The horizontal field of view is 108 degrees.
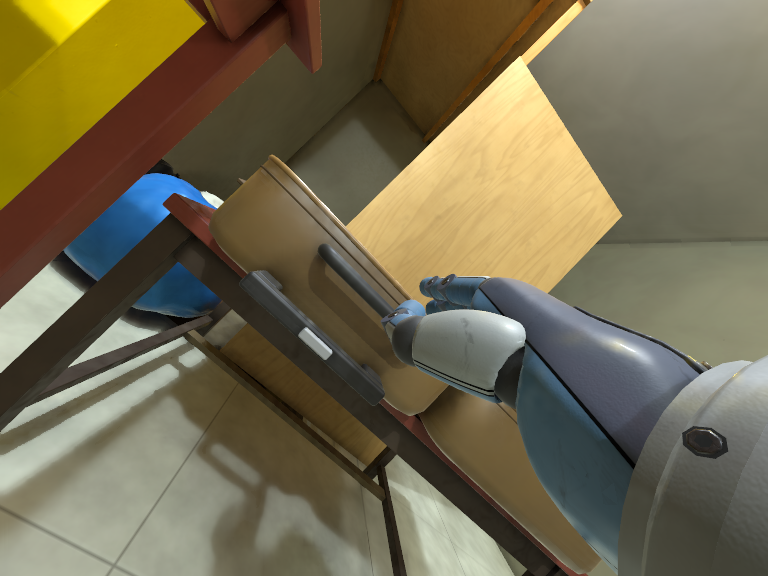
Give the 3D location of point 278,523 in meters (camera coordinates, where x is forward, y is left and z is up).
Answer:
(0.667, 0.254, -0.566)

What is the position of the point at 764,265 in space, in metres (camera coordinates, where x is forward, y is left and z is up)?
(1.756, -2.406, 0.142)

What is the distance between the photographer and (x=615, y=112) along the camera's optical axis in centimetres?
194.9

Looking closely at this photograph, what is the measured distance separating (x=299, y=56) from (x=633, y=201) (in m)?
2.982

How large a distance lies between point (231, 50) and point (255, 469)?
88.0 cm

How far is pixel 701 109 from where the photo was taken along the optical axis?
63.42 inches

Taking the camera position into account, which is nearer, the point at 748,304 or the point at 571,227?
the point at 571,227

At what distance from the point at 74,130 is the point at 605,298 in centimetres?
326.2

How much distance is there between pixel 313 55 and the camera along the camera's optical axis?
377mm

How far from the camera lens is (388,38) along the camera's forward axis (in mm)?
1998

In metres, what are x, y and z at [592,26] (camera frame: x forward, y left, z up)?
(1.696, -1.274, 1.597)

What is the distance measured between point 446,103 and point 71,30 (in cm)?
212.9

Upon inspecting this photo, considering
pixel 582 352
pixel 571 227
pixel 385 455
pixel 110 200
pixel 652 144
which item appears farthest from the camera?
pixel 652 144

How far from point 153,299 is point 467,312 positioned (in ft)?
3.227

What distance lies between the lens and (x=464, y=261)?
3.822 feet

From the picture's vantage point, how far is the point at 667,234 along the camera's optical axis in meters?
2.337

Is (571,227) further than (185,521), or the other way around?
(571,227)

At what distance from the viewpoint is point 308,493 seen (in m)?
0.819

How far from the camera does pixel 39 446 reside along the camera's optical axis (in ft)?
1.462

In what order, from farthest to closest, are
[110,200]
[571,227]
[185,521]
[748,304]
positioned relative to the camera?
1. [748,304]
2. [571,227]
3. [185,521]
4. [110,200]

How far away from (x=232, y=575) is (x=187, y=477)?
202mm

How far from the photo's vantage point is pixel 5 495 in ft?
1.249

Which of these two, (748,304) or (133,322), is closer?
(133,322)
